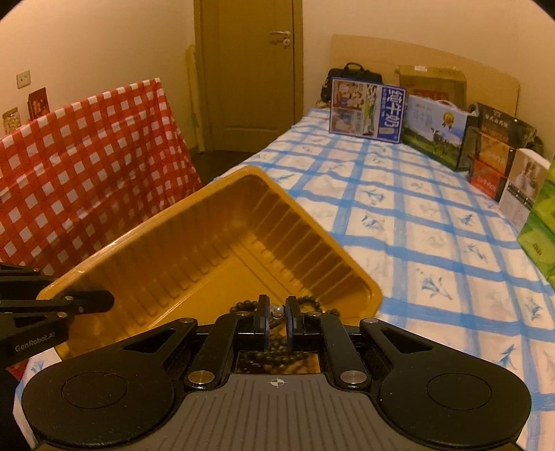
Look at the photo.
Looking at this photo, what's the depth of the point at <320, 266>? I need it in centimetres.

28.4 centimetres.

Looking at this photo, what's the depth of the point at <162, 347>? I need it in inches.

2.6 inches.

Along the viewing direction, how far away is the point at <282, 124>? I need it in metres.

1.843 metres.

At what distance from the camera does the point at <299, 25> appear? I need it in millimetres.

1330 millimetres.

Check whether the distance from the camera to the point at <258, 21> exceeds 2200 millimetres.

No.

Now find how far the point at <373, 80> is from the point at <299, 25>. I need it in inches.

25.9 inches.

